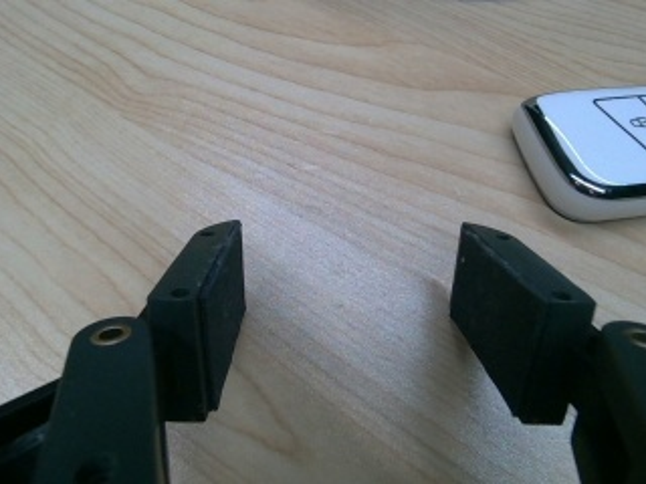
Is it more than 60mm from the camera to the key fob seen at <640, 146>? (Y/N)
Y

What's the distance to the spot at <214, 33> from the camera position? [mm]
~159mm

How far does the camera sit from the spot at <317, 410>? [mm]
~97mm

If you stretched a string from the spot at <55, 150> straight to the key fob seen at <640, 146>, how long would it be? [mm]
~165mm

